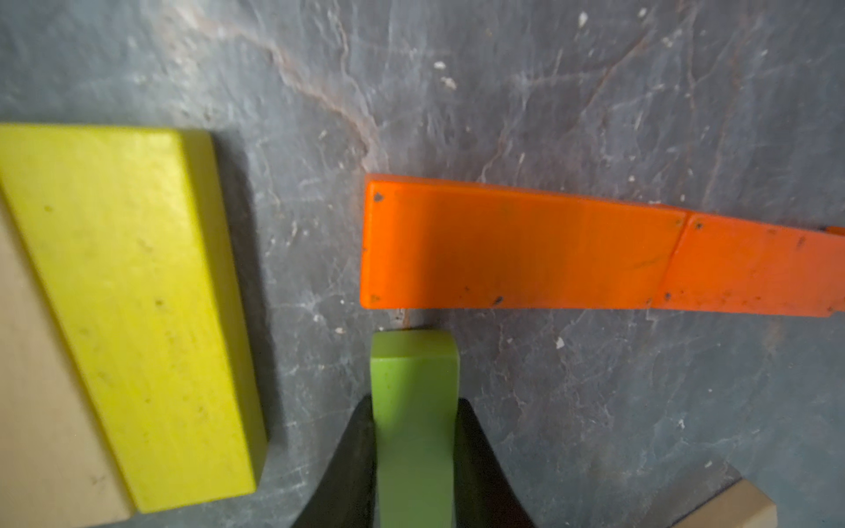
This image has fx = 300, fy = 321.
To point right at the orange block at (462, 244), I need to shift 0.011 meters right and 0.058 meters up.
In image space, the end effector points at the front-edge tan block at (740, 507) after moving down.
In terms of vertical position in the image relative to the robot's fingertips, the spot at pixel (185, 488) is further down.
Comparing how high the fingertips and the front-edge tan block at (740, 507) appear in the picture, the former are higher.
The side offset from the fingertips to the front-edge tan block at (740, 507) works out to 0.185 meters right.
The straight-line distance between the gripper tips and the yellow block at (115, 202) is 0.092 meters.
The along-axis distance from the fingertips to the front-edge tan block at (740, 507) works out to 0.030 meters.
